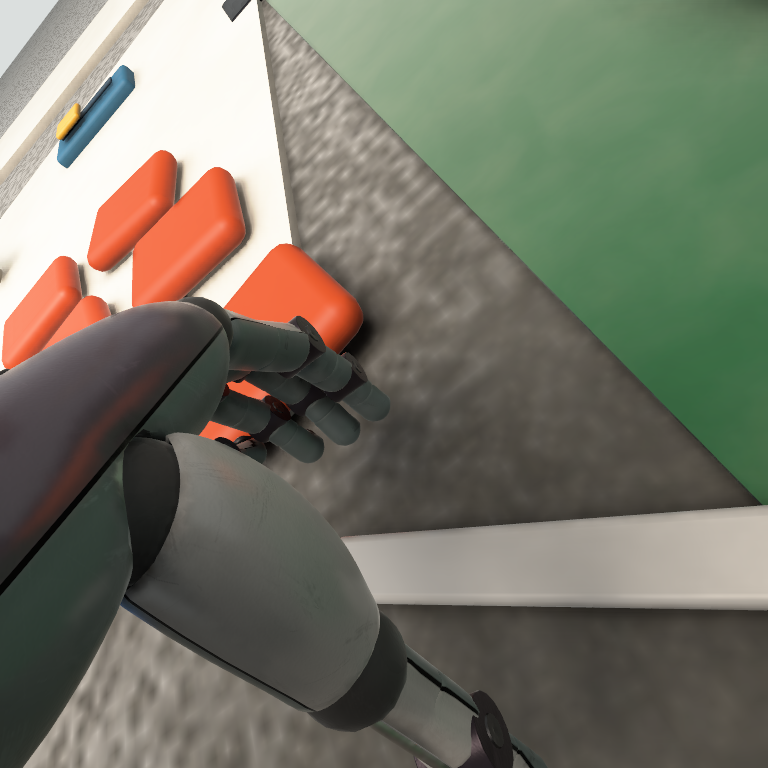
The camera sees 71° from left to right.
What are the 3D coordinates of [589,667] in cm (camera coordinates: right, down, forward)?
(6.5, 9.0, 17.2)

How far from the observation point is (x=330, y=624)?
0.09 meters

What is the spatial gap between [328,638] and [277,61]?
24.00 inches

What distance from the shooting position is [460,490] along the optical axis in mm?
226

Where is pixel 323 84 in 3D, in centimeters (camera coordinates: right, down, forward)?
(-5.3, -26.0, 47.1)

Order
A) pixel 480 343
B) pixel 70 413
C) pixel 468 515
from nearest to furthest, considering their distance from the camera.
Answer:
pixel 70 413
pixel 468 515
pixel 480 343

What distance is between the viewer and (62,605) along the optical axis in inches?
2.37

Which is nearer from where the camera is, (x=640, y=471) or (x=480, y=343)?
(x=640, y=471)

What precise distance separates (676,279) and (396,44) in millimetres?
318

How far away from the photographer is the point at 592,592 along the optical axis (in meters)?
0.17

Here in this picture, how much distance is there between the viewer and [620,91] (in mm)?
259

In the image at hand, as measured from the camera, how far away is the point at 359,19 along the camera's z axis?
47.1cm

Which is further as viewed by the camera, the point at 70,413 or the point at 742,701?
the point at 742,701

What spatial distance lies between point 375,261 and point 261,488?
254mm

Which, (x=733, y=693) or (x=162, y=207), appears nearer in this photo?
(x=733, y=693)

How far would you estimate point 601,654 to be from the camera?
172 mm

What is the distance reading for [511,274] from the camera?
258mm

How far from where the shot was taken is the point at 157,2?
109.8 cm

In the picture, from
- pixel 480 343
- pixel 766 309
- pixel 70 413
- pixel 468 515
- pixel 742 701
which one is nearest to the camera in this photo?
pixel 70 413

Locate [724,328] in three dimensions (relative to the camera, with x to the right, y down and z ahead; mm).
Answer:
(117, -19, 186)

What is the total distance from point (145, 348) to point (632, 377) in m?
0.17

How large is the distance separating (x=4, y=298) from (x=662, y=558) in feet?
2.93

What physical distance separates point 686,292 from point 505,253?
0.09 m
